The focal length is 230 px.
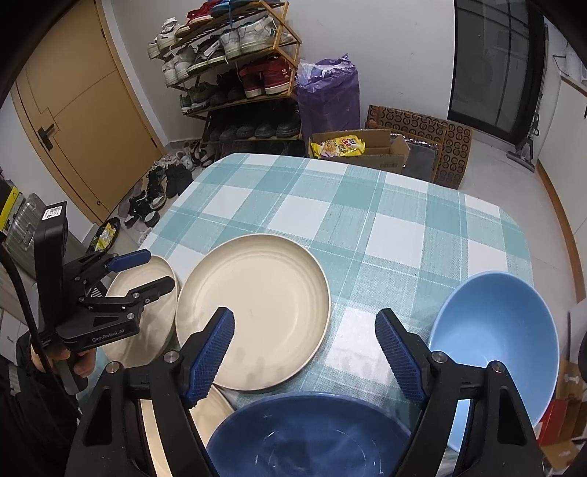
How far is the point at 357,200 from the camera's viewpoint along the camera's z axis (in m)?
0.340

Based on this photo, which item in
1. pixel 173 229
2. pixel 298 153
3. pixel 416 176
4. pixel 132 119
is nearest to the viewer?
pixel 173 229

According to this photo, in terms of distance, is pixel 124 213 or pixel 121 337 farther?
pixel 124 213

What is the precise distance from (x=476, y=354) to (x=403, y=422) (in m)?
0.112

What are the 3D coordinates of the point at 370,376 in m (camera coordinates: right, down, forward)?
(0.070, 0.129, 0.205)

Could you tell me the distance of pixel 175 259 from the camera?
33.5cm

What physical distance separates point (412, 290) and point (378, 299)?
0.045 meters

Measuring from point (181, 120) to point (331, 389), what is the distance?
195.2 centimetres

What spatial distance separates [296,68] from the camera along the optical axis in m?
0.692

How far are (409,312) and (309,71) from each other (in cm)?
77.8

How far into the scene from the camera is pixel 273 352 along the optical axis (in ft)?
0.765

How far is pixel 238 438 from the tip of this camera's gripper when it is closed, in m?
0.131

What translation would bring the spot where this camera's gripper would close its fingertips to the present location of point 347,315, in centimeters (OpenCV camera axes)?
(4.9, 3.4, 11.8)

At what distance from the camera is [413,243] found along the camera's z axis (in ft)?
0.929

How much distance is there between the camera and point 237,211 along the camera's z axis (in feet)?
1.217

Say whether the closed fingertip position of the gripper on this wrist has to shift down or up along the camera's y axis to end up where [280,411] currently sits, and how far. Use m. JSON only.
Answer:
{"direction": "down", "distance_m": 0.089}

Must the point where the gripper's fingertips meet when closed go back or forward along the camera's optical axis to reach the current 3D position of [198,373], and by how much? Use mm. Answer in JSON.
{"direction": "back", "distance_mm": 62}

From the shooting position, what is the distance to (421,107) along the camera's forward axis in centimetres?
73.3

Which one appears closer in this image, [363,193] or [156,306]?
[156,306]

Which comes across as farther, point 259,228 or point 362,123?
point 362,123

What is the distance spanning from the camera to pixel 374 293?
0.256 metres

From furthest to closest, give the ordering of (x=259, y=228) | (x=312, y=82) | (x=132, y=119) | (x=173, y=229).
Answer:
1. (x=132, y=119)
2. (x=312, y=82)
3. (x=173, y=229)
4. (x=259, y=228)

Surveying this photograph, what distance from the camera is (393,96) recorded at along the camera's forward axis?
749mm

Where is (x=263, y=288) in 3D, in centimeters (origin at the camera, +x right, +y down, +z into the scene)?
(-5.2, 4.5, 28.1)

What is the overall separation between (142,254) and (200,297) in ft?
0.324

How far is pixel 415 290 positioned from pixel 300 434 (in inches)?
8.12

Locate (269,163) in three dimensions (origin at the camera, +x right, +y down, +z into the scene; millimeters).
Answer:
(-71, -186, 434)
